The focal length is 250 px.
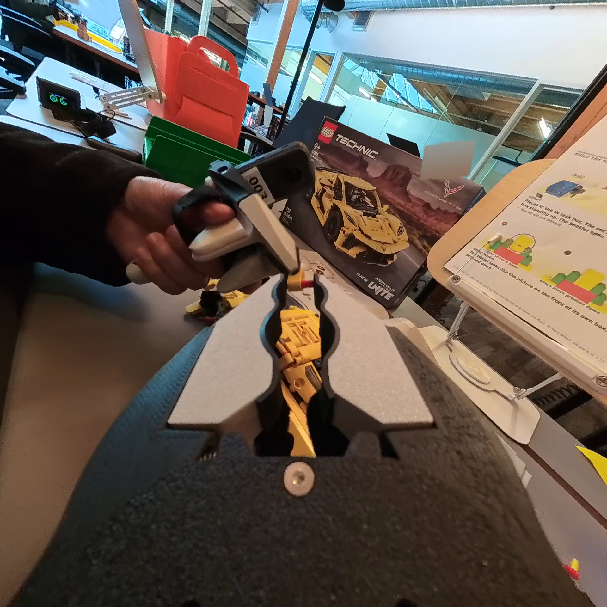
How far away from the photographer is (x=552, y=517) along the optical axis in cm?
27.7

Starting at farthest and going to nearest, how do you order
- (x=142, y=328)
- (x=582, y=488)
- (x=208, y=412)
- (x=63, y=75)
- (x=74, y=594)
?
(x=63, y=75), (x=582, y=488), (x=142, y=328), (x=208, y=412), (x=74, y=594)

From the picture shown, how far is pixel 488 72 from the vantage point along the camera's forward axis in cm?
316.1

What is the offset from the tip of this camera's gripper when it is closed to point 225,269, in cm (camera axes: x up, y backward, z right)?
(1.3, -5.6, -6.3)

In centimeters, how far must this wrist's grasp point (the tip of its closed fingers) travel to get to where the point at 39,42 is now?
349.0

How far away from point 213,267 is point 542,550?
211mm

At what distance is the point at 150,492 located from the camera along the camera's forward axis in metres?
0.048

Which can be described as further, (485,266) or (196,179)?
(196,179)

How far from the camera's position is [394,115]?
4.303m

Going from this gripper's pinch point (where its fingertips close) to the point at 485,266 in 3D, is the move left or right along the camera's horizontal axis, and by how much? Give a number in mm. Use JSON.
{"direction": "right", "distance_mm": 275}

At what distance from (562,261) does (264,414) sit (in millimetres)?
451

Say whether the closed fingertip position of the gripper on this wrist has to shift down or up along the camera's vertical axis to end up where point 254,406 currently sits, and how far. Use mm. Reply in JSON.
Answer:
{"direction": "down", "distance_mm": 42}

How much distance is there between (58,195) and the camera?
21.4 centimetres

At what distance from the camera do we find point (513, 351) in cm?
278.5

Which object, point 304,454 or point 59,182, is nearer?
point 304,454

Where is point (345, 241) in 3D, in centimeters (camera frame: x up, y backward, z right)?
(14.0, -57.6, 9.4)

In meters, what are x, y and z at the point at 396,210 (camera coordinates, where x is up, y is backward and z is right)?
(0.183, -0.499, 0.183)

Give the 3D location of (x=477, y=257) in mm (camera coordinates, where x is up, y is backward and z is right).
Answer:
(72, -394, 269)

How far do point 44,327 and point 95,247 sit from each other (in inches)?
3.08

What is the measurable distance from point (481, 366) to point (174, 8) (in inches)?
296.27

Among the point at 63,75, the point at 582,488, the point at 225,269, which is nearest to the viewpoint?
the point at 225,269

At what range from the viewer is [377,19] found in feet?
14.057

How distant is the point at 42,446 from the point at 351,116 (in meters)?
6.160

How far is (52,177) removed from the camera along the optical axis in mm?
211

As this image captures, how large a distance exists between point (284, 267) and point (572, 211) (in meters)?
0.433

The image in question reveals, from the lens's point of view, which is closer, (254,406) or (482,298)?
(254,406)

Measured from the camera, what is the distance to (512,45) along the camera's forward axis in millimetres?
2954
